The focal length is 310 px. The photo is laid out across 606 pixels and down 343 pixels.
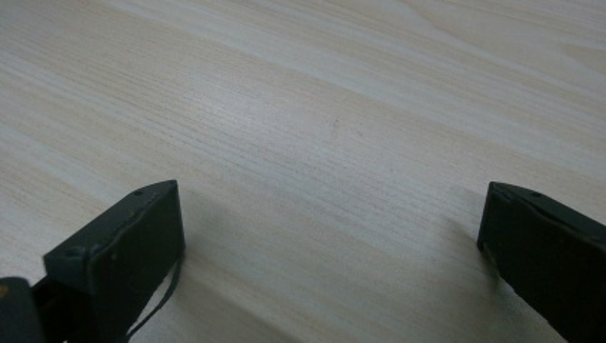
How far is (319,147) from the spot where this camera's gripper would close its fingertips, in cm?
1.6

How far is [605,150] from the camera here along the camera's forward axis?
11.4 centimetres

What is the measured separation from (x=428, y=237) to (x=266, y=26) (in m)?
0.12

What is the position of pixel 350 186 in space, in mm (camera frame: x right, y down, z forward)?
(17, 5, 108)

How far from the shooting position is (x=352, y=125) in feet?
0.39

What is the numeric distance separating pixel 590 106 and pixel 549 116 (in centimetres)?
1.9

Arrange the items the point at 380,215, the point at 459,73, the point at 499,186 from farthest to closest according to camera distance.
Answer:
the point at 459,73 → the point at 380,215 → the point at 499,186

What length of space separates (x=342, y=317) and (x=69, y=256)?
0.227 ft

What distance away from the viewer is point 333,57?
136mm

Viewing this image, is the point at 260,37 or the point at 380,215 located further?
the point at 260,37

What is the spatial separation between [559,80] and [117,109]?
0.18 metres

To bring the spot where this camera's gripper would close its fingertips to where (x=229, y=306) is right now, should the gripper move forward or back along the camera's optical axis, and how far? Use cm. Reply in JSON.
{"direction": "back", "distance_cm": 2.2}

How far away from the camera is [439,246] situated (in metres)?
0.10

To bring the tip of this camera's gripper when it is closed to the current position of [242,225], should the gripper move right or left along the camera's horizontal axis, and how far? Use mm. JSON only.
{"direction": "left", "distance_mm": 29}

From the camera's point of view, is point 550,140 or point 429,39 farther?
point 429,39

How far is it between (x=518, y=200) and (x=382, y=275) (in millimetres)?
42

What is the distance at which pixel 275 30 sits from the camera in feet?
0.47

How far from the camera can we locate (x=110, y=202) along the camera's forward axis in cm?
10.6

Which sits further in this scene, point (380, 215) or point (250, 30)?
point (250, 30)

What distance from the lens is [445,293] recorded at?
0.09 metres

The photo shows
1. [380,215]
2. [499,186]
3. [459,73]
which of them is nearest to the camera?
[499,186]

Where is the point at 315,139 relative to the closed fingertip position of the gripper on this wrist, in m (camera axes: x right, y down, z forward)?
(-0.004, -0.018, 0.004)

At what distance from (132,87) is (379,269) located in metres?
0.12

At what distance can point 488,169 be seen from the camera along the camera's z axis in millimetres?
111

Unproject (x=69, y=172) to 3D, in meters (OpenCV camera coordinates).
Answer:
(-0.084, 0.000, 0.111)

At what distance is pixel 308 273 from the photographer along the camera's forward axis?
0.10 metres

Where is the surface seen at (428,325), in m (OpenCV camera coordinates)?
(0.036, 0.044, 0.088)
